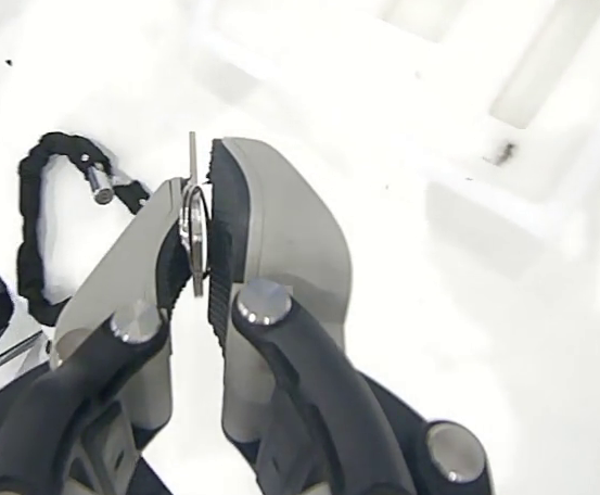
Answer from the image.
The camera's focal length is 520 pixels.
Find the depth of pixel (x=510, y=445). In cm, please. Answer: 37.8 centimeters
Would pixel (x=395, y=47) be more than 20 centimeters from the camera in this shot? Answer: yes
camera to pixel (x=464, y=485) distance pls
In cm, please. Answer: 7.7 centimeters
Can you tell how far pixel (x=357, y=185) is from the camera, in cm? Answer: 40.1 centimeters
